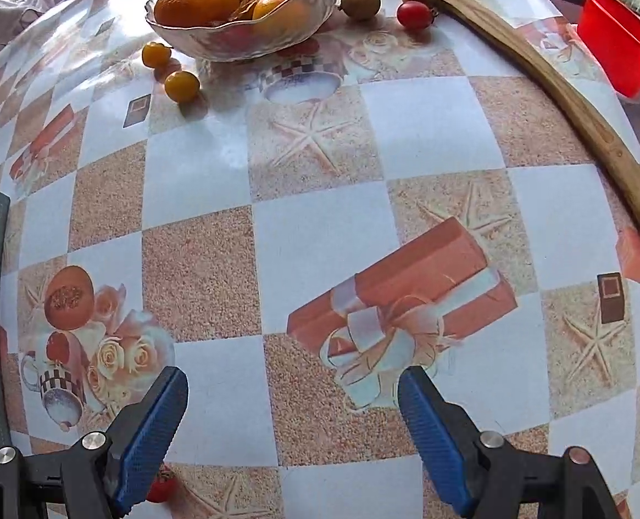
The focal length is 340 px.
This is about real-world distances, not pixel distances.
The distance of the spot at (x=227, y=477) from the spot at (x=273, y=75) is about 22 cm.
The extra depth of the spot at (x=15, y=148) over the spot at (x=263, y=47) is 5 cm.
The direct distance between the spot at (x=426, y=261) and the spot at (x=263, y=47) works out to 15 cm.
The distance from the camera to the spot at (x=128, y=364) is 15 cm.
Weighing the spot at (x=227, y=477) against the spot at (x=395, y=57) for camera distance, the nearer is the spot at (x=227, y=477).
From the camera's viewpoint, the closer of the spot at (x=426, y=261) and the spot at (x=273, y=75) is the spot at (x=426, y=261).
